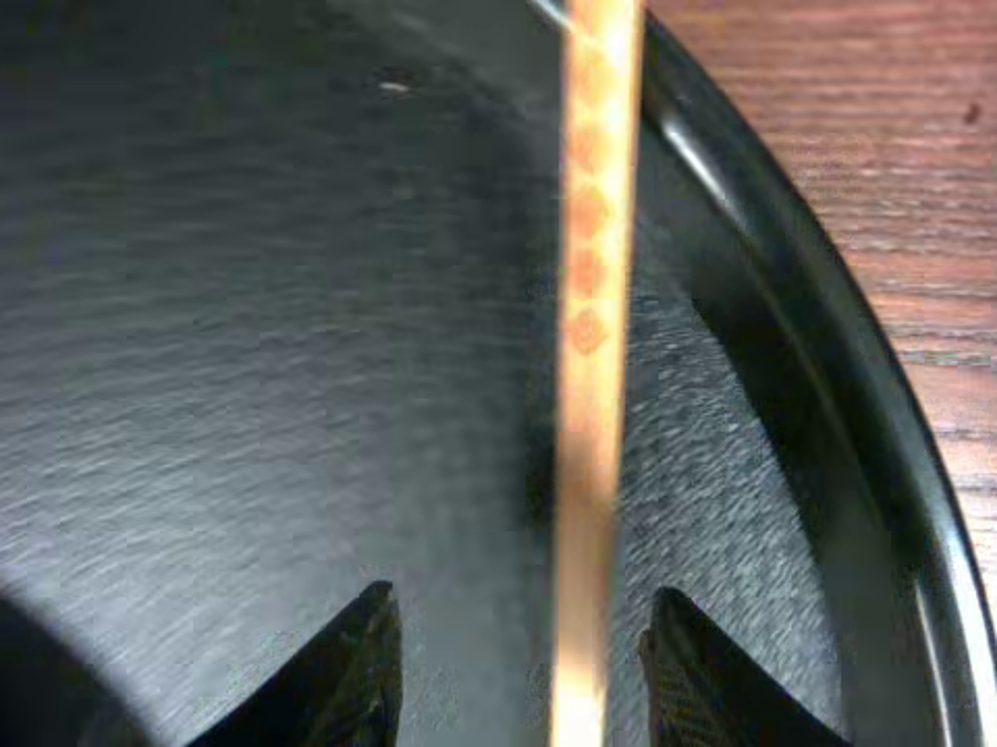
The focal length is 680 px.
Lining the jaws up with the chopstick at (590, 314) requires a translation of 9 mm right and 41 mm up.
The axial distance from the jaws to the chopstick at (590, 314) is 12 mm.
